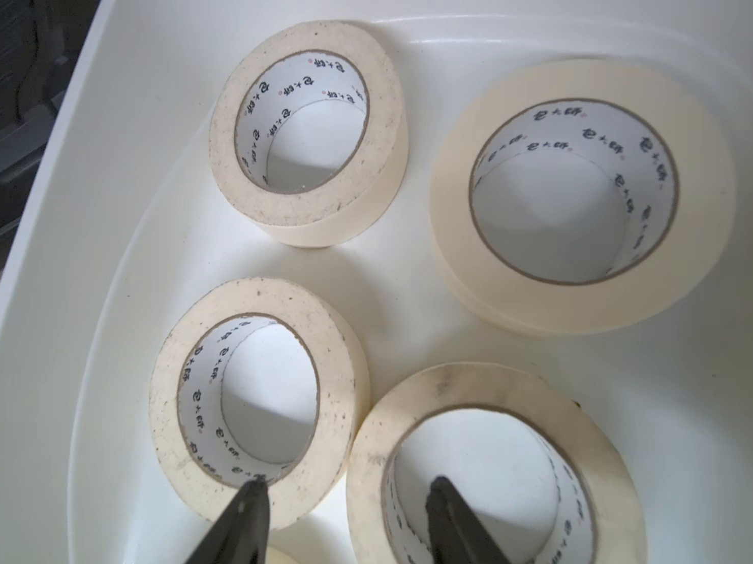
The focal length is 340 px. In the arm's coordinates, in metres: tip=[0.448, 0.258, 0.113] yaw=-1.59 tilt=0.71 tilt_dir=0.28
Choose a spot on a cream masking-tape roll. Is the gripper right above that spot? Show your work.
Cream masking-tape roll: at (323, 62)
Where the gripper would land: (379, 455)
Gap right in the image ≈ -0.029 m
Gap up in the image ≈ 0.199 m
Image right, in the arm's axes = (cos(yaw), sin(yaw)) = (cos(-1.59), sin(-1.59)) = (-0.019, -1.000)
Image up, in the arm's axes = (-sin(yaw), cos(yaw)) = (1.000, -0.019)
Move = gap right * image right + gap up * image up = -0.029 * (-0.019, -1.000) + 0.199 * (1.000, -0.019) = (0.200, 0.025) m
Goal = tip + move = (0.448, 0.258) + (0.200, 0.025) = (0.648, 0.283) m
Distance to move = sqrt(0.200^2 + 0.025^2) = 0.202 m
Lined up (within 0.02 m)? 0.202 >= 0.02, so no
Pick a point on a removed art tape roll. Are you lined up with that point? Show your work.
Removed art tape roll: at (209, 466)
Where the gripper would land: (379, 455)
Gap right in the image ≈ -0.090 m
Gap up in the image ≈ -0.011 m
Image right, in the arm's axes = (cos(yaw), sin(yaw)) = (cos(-1.59), sin(-1.59)) = (-0.019, -1.000)
Image up, in the arm's axes = (-sin(yaw), cos(yaw)) = (1.000, -0.019)
Move = gap right * image right + gap up * image up = -0.090 * (-0.019, -1.000) + (-0.011) * (1.000, -0.019) = (-0.009, 0.090) m
Goal = tip + move = (0.448, 0.258) + (-0.009, 0.090) = (0.439, 0.348) m
Distance to move = sqrt((-0.009)^2 + 0.090^2) = 0.090 m
Lined up (within 0.02 m)? 0.090 >= 0.02, so no
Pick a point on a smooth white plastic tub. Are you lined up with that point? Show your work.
Smooth white plastic tub: at (63, 523)
Where the gripper would land: (379, 455)
Gap right in the image ≈ -0.175 m
Gap up in the image ≈ -0.042 m
Image right, in the arm's axes = (cos(yaw), sin(yaw)) = (cos(-1.59), sin(-1.59)) = (-0.019, -1.000)
Image up, in the arm's axes = (-sin(yaw), cos(yaw)) = (1.000, -0.019)
Move = gap right * image right + gap up * image up = -0.175 * (-0.019, -1.000) + (-0.042) * (1.000, -0.019) = (-0.039, 0.176) m
Goal = tip + move = (0.448, 0.258) + (-0.039, 0.176) = (0.409, 0.434) m
Distance to move = sqrt((-0.039)^2 + 0.176^2) = 0.180 m
Lined up (within 0.02 m)? 0.180 >= 0.02, so no
